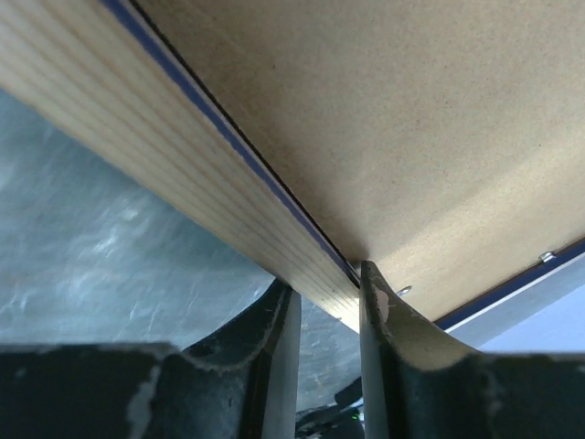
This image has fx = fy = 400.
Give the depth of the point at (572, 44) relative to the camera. ~9.9 centimeters
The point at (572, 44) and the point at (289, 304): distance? ~10.4 centimeters
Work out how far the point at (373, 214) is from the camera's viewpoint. ~13.2 centimeters
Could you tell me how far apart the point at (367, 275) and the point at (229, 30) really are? ~8.0 centimeters
